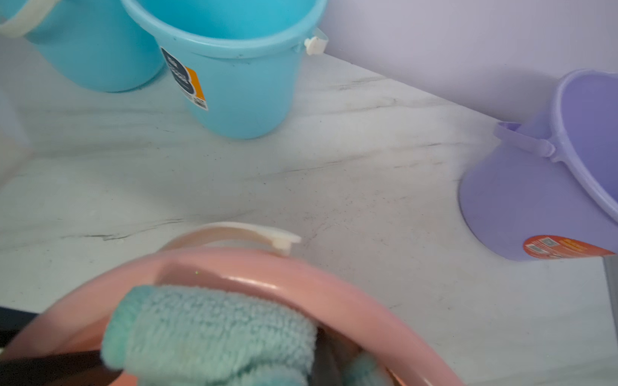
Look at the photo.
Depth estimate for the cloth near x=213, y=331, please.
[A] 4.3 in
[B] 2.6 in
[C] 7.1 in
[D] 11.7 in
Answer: [B]
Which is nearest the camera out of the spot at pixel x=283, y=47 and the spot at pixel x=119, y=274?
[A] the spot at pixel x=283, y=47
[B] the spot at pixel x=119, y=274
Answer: [B]
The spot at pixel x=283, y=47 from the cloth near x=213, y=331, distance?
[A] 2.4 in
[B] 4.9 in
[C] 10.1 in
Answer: [C]
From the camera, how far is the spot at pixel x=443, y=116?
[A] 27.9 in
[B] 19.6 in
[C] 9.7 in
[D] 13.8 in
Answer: [B]
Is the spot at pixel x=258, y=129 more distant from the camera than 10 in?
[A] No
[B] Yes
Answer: [B]
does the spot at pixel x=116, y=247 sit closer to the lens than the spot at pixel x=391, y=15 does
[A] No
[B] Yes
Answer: [B]
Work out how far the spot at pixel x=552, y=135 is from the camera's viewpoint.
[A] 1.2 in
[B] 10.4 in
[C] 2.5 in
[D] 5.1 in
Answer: [B]
